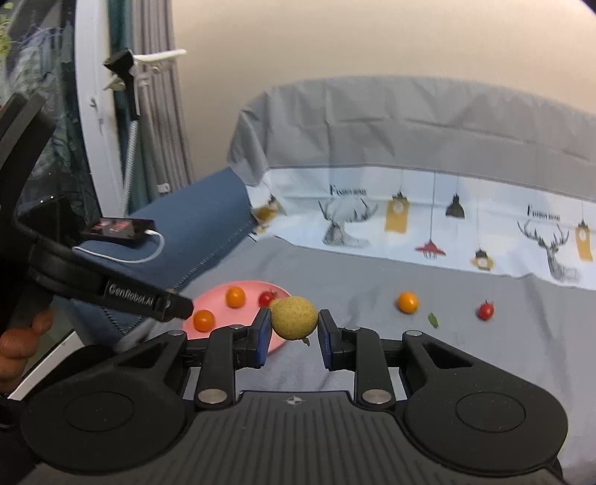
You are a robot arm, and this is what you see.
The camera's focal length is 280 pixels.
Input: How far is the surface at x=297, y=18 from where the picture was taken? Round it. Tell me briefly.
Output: 73 centimetres from the camera.
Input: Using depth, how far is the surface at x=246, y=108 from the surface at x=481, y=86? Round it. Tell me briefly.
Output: 72 centimetres or so.
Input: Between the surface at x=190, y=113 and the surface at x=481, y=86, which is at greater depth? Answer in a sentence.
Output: The surface at x=190, y=113 is deeper.
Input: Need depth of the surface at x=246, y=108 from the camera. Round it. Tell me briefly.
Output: Roughly 80 centimetres from the viewpoint.
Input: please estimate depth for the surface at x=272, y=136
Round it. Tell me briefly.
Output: Estimated at 80 centimetres.
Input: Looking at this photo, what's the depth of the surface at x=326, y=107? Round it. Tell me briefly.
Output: 73 centimetres, roughly.
